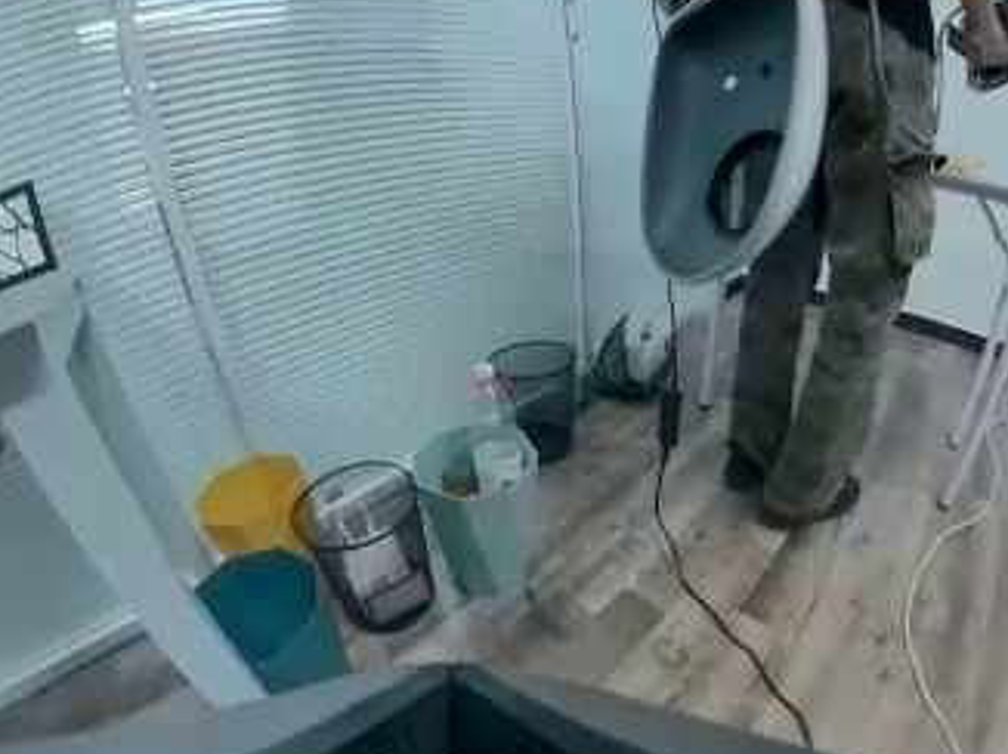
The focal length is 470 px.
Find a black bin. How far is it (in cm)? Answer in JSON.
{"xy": [539, 372], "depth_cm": 126.6}
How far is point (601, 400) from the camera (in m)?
1.44
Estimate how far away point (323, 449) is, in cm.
105.0
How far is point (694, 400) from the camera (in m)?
1.38
